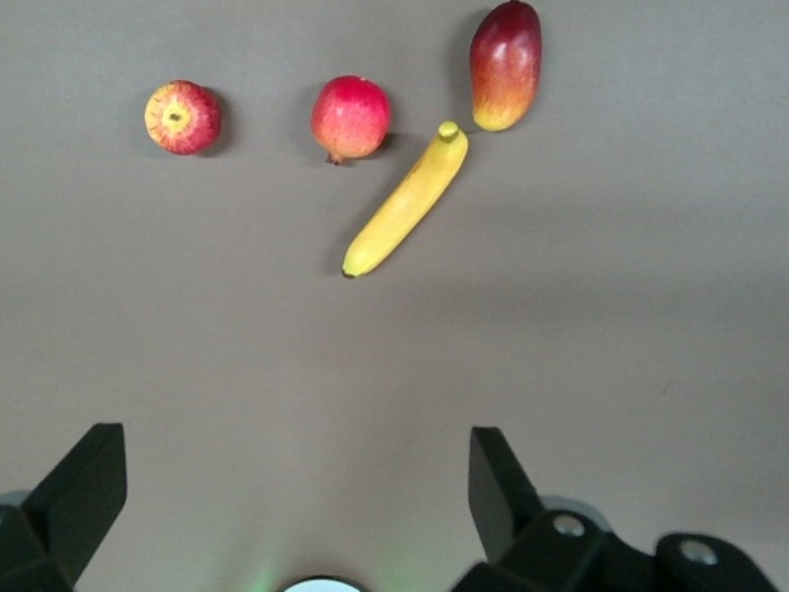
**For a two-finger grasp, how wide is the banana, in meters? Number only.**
0.040

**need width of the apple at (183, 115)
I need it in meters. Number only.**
0.072

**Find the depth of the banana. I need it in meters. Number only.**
0.569

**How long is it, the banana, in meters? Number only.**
0.183

